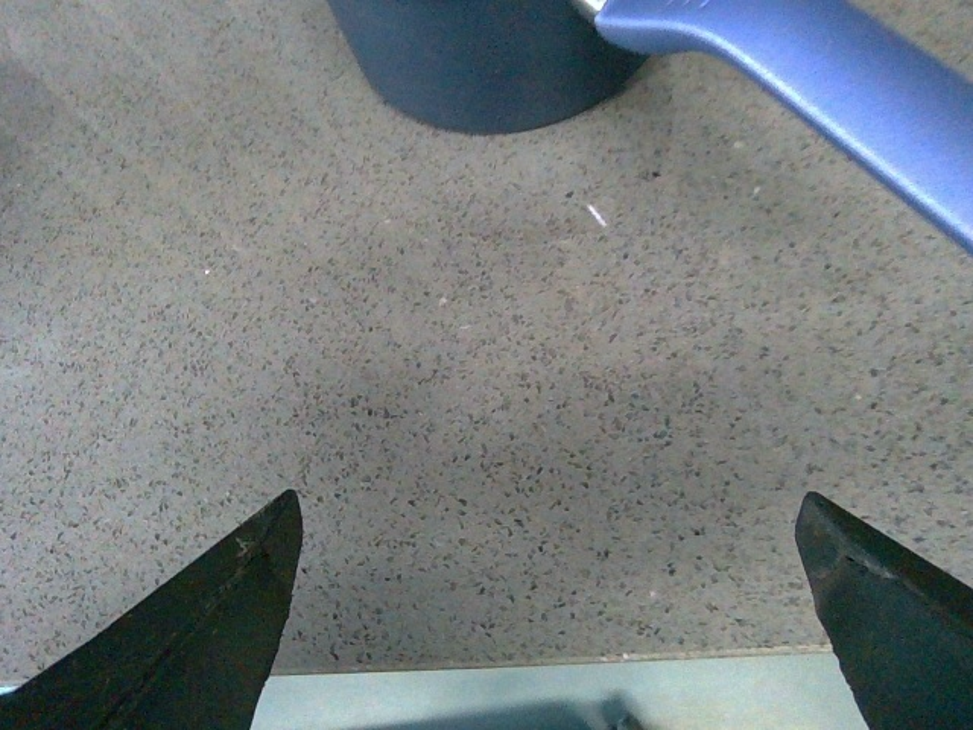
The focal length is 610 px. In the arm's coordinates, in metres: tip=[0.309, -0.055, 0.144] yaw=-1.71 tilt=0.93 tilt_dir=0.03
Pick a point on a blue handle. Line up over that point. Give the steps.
Blue handle: pixel (876, 95)
Where the gripper would land: (582, 568)
Gap right in the image ~ 0.081 m
Gap up in the image ~ 0.100 m
Image right, in the arm's axes = (cos(yaw), sin(yaw)) = (cos(-1.71), sin(-1.71)) = (-0.139, -0.990)
Image up, in the arm's axes = (-sin(yaw), cos(yaw)) = (0.990, -0.139)
Move = gap right * image right + gap up * image up = 0.081 * (-0.139, -0.990) + 0.100 * (0.990, -0.139) = (0.088, -0.094) m
Target = tip + move = (0.309, -0.055) + (0.088, -0.094) = (0.397, -0.149) m
Length of the move = sqrt(0.088**2 + (-0.094)**2) = 0.129 m
Already lined up (within 0.02 m)? 0.129 >= 0.02, so no
